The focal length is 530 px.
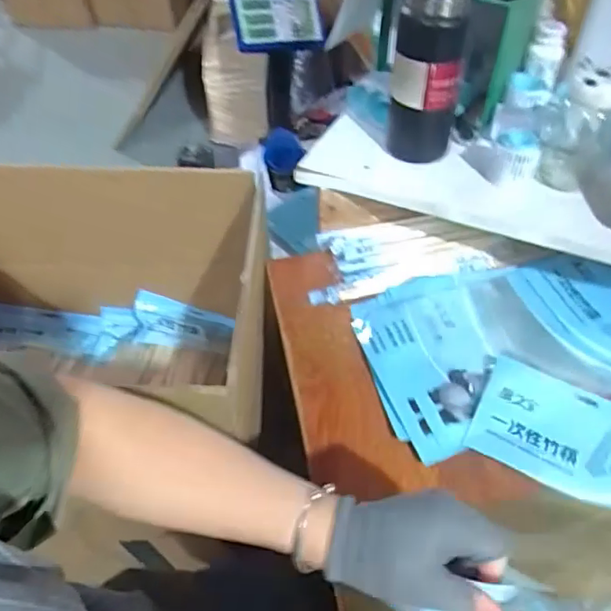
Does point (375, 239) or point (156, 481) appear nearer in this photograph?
point (156, 481)

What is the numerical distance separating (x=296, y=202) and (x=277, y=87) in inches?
30.87

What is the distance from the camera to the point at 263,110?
1.740m

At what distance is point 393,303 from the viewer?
64.0cm

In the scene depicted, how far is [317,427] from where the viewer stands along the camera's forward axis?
545 mm

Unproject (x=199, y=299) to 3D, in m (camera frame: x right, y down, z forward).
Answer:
(-0.173, -0.009, 0.915)

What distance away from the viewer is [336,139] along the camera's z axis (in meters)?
0.697

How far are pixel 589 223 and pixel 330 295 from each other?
315 mm

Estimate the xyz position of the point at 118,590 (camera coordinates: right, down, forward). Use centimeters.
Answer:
(-15.2, 23.6, 45.7)

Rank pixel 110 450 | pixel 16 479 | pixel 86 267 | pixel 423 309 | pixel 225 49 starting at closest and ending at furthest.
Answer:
pixel 16 479 < pixel 110 450 < pixel 423 309 < pixel 86 267 < pixel 225 49

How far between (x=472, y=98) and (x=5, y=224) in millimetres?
700

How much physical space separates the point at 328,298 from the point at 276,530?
340 millimetres

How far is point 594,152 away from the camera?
643mm

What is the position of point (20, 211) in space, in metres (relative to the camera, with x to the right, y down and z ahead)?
(-0.398, -0.133, 0.805)

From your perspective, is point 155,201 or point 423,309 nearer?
point 423,309

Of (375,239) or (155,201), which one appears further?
(155,201)

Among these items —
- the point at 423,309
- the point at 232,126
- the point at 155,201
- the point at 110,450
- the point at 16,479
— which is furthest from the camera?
the point at 232,126

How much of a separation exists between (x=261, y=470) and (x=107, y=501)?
0.327ft

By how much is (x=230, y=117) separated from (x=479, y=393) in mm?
1477

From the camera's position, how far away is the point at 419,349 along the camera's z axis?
590 millimetres

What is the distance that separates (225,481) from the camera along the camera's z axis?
37.4 centimetres

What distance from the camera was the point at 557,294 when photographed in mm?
630

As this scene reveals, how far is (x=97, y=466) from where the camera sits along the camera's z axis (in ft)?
1.189
